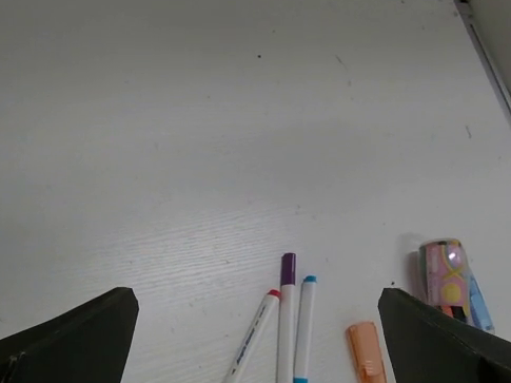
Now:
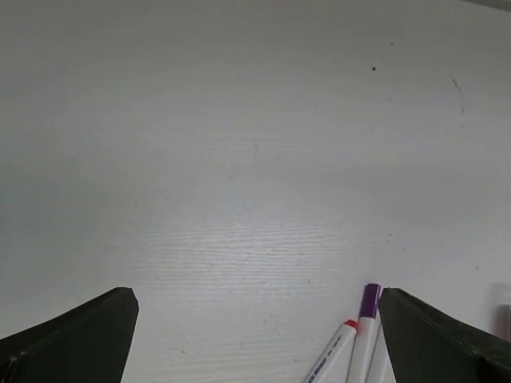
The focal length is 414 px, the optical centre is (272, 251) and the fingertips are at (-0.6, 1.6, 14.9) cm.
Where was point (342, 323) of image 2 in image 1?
[265, 294]
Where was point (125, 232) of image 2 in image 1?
[41, 246]
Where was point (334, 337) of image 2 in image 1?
[259, 308]
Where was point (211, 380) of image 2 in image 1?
[148, 369]
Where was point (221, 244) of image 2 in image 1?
[137, 241]
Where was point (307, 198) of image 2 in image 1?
[213, 186]
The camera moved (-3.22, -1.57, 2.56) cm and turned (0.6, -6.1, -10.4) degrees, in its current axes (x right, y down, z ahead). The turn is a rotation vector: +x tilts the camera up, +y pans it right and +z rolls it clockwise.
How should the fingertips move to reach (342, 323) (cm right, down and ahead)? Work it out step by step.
Match in image 1: (265, 294)
Lens distortion: small
Corrected for the turn = (265, 294) rotated by (-0.6, 6.1, 10.4) degrees = (301, 301)
Disparity in x = 301 - 342 = -41 px
Pixels from centre = 301 - 272 = 29 px
Depth = (focal length * move right - pixels from centre * move ahead) / disparity = (414 * (-3.22) - 29 * 2.56) / (-41) = (-1333.08 - 74.24) / (-41) = -1407.32 / (-41) = 34.3 cm
Right of the camera = (x - centre x) * depth / focal length = (342 - 272) * 34.3 / 414 = 5.8 cm
Down from the camera = (y - centre y) * depth / focal length = (323 - 251) * 34.3 / 414 = 6.0 cm
From the fingertips = (right, down, depth) - fingertips = (5.8, 6.0, 34.3) - (-0.6, 1.6, 14.9) = (6.4, 4.4, 19.4) cm
Between the fingers? no
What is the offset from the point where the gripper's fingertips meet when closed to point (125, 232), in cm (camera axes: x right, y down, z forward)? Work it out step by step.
Match in image 1: (41, 246)
Lens distortion: too large to triangulate
Depth by eye ≈ 30.0 cm
Right of the camera = (x - centre x) * depth / focal length = (125 - 272) * 30.0 / 414 = -10.7 cm
Down from the camera = (y - centre y) * depth / focal length = (232 - 251) * 30.0 / 414 = -1.4 cm
From the fingertips = (right, down, depth) - fingertips = (-10.7, -1.4, 30.0) - (-0.6, 1.6, 14.9) = (-10.1, -3.0, 15.1) cm
Between the fingers? no
